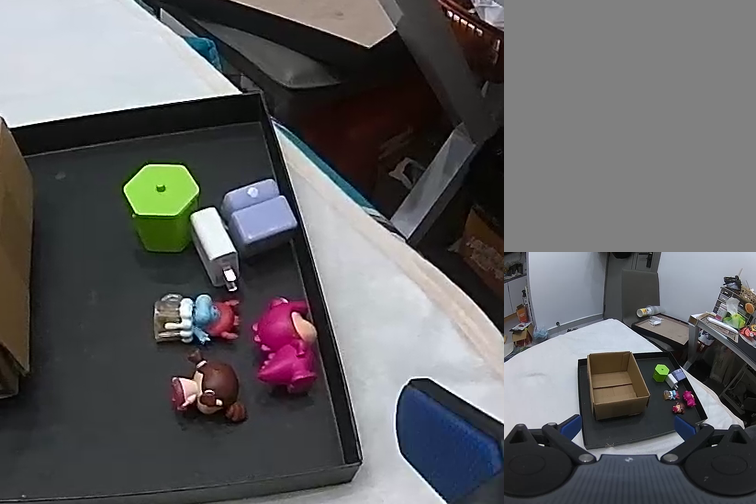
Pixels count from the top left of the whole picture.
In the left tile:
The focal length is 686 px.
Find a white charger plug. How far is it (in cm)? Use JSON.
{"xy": [216, 246], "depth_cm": 49.0}
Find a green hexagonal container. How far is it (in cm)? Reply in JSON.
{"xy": [160, 204], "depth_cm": 50.4}
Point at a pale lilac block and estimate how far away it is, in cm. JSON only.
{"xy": [258, 212], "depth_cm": 49.8}
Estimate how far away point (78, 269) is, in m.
0.532
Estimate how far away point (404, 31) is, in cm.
62.6
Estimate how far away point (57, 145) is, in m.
0.618
